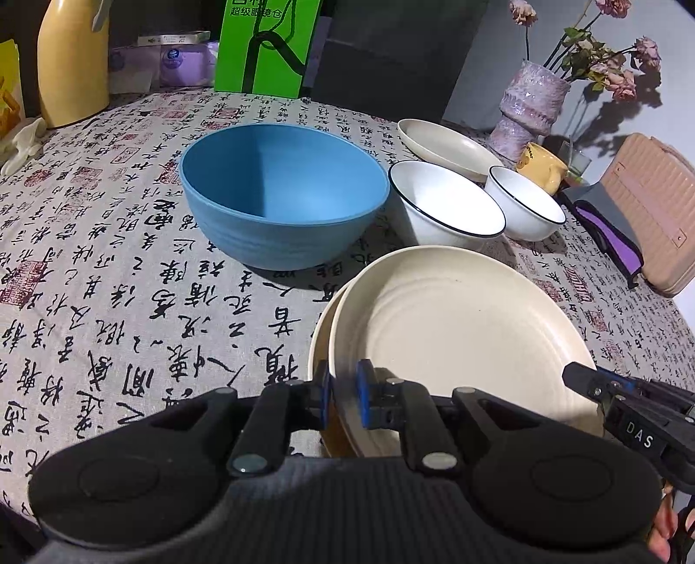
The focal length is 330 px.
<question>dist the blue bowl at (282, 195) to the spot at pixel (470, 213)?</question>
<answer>~18.5 centimetres</answer>
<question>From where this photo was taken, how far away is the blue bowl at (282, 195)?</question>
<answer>~28.8 centimetres</answer>
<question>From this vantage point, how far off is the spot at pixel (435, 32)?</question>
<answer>~43.7 centimetres</answer>
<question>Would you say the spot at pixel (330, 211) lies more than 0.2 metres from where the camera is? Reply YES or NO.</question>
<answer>YES</answer>
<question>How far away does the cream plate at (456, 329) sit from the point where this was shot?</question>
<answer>~22.4 centimetres</answer>
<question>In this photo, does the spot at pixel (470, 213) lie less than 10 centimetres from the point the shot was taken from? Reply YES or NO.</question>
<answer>NO</answer>
